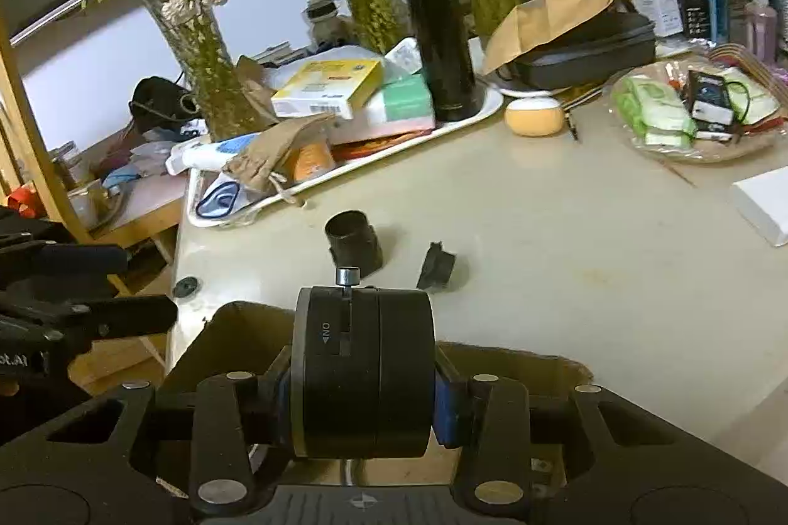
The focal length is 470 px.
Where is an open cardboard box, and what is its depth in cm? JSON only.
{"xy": [237, 330], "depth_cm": 31.8}
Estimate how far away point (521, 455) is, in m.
0.066
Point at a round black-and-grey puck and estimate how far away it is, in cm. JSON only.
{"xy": [361, 373], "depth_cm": 10.6}
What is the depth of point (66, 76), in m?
1.002
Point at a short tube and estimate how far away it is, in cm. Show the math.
Location: (352, 241)
Endpoints: (342, 212), (364, 276)
Apparent size = √((364 - 342)² + (276 - 212)²) = 68 px
Actual size ≈ 6.0 cm
Distance from the camera = focal length · actual size / apparent size = 470 · 6.0 / 68 = 41.5 cm
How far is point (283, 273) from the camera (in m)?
0.456
